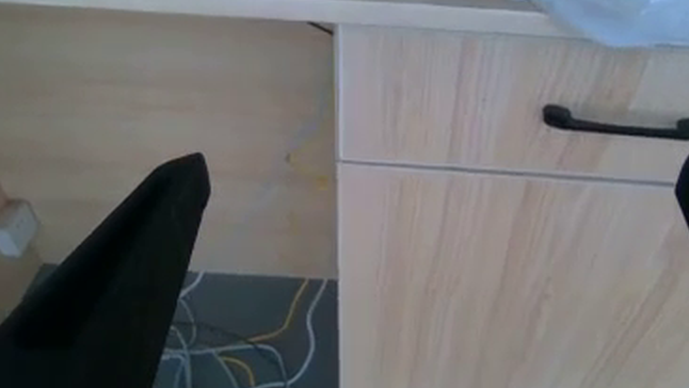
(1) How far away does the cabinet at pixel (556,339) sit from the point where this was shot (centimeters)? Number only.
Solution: 66.7
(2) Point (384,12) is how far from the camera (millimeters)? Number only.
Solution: 408
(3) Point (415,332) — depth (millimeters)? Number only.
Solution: 680
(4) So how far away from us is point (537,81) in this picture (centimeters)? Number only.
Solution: 44.0
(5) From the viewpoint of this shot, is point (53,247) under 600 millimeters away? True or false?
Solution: False
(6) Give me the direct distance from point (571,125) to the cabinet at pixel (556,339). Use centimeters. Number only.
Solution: 31.5
